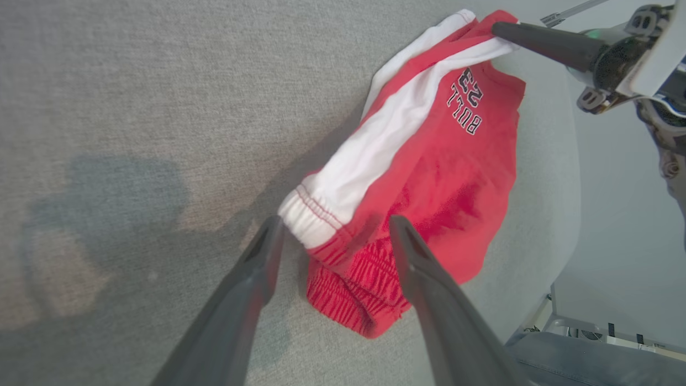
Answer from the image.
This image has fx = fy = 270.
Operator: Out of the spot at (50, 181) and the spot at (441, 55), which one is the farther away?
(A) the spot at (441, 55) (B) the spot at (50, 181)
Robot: A
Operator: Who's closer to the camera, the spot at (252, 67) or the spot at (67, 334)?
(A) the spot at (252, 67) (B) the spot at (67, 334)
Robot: B
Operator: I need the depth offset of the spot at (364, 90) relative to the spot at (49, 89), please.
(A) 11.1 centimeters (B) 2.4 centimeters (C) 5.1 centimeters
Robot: A
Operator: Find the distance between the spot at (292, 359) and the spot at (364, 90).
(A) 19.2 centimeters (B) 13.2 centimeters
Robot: A
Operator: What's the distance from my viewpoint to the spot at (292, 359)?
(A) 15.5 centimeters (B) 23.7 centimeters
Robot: A
